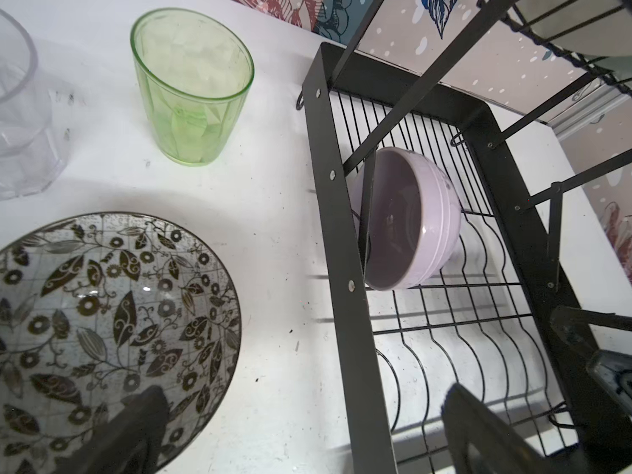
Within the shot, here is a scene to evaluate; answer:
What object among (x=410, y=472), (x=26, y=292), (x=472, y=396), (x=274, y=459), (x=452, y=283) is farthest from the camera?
(x=452, y=283)

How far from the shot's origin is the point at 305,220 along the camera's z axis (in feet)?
0.98

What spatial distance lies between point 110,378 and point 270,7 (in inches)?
19.16

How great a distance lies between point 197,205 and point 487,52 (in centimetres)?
60.5

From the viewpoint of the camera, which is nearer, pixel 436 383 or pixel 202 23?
pixel 202 23

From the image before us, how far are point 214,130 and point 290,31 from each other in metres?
0.28

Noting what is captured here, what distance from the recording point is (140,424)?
0.259 ft

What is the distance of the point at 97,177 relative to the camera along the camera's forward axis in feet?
0.74

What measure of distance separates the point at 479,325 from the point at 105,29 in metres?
0.50

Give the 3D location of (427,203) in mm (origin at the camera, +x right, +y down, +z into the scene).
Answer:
(75, -22, 199)

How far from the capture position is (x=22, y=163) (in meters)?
0.17

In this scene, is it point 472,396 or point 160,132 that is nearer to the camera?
point 472,396

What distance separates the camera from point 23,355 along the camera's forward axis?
13.4cm

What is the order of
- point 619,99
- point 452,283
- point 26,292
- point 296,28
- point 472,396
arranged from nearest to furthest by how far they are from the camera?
point 472,396 → point 26,292 → point 452,283 → point 296,28 → point 619,99

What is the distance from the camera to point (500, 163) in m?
0.41

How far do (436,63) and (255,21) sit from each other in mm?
329

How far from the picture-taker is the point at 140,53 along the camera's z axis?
0.19 m

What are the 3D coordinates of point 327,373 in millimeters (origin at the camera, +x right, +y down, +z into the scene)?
(9, 110, 249)

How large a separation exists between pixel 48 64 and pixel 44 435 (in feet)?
0.92

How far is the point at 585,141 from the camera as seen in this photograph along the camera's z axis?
690 millimetres

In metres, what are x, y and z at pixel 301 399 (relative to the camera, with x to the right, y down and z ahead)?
(-0.012, 0.122, 0.233)

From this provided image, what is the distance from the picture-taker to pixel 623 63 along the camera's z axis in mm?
181

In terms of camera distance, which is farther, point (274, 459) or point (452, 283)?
point (452, 283)
